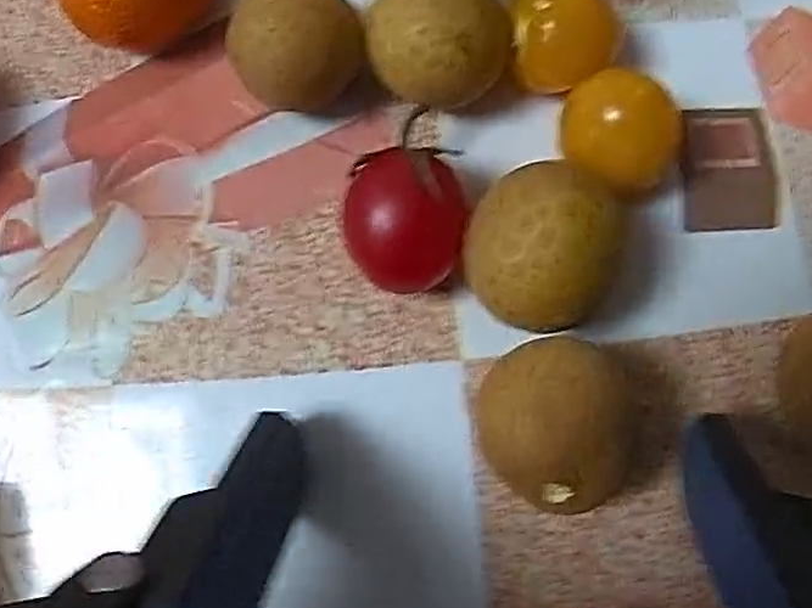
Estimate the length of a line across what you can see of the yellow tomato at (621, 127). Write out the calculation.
Actual size ≈ 2.1 cm
Edges: (570, 93), (674, 162)
Size in the image = √((674 − 570)² + (162 − 93)²) = 125 px
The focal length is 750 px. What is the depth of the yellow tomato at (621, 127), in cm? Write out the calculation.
Distance from the camera = focal length × actual size / size in the image = 750 × 2.1 / 125 = 12.6 cm
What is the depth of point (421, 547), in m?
0.12
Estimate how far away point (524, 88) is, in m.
0.14
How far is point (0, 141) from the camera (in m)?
0.14
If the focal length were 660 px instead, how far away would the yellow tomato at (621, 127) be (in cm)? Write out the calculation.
Distance from the camera = focal length × actual size / size in the image = 660 × 2.1 / 125 = 11.1 cm
